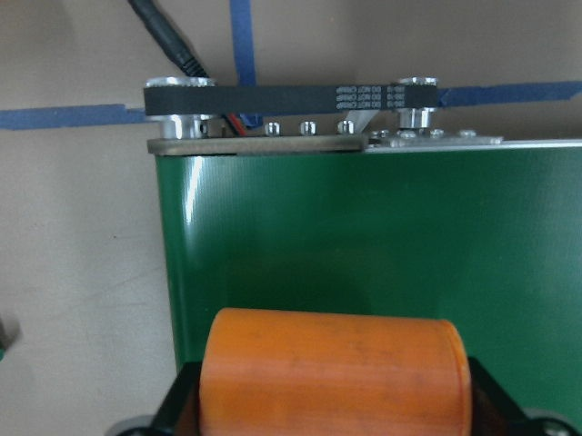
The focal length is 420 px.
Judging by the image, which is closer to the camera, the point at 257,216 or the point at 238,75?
the point at 257,216

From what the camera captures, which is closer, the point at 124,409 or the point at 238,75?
the point at 238,75

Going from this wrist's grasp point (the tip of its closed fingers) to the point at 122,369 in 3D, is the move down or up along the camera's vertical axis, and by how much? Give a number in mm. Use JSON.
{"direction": "down", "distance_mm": 32}

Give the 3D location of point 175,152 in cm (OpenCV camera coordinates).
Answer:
(-4.2, -2.4, 15.1)

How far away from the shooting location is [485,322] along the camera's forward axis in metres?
0.184

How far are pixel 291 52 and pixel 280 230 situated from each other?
0.103 m

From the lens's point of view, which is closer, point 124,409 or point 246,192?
point 246,192

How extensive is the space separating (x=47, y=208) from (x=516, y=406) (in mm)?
227

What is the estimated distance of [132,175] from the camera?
8.78 inches

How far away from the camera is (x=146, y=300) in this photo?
0.791 ft

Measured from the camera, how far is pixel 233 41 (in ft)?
0.690

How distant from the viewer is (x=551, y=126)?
0.782 ft

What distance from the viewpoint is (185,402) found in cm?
12.2

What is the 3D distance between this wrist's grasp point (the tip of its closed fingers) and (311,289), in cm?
3.2

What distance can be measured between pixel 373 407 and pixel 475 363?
0.039m

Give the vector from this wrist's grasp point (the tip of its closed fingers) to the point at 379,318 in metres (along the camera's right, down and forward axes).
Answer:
(0.018, -0.022, -0.011)

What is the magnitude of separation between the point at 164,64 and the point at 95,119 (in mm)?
45

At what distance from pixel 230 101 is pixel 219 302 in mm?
79

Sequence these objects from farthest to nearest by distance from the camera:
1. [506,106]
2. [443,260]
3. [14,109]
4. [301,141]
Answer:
[506,106] → [14,109] → [443,260] → [301,141]

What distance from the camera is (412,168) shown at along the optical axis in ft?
0.535

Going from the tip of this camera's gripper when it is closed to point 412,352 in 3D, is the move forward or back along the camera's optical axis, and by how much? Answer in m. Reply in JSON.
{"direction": "back", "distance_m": 0.026}

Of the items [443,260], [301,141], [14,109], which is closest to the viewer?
[301,141]

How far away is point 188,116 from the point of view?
0.490ft

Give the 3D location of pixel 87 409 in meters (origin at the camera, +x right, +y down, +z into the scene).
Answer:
(-0.125, 0.115, 0.255)

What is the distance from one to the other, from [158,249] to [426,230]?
0.472 feet

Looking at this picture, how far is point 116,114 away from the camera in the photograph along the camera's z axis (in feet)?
0.704

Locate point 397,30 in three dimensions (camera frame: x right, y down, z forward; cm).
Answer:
(5.4, -9.8, 21.7)
